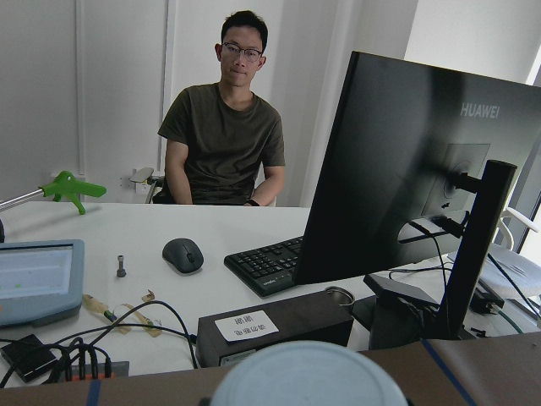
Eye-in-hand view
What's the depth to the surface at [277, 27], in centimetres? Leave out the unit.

216.5

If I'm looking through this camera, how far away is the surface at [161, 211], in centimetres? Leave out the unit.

102.2

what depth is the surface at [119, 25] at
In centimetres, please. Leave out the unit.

193.5

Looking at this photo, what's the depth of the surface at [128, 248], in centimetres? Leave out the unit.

83.4

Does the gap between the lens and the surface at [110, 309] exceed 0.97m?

no

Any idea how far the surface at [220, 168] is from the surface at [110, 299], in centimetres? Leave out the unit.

94.0

